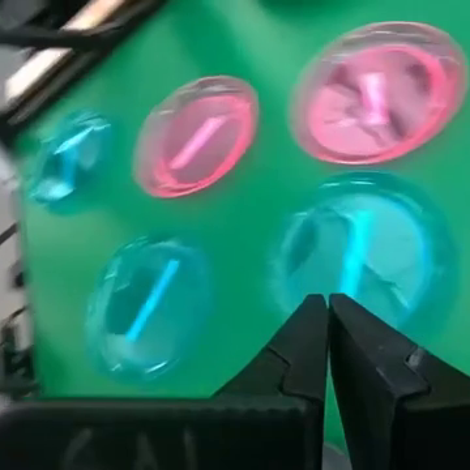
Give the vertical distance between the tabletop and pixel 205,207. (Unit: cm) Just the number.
0
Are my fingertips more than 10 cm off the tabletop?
yes
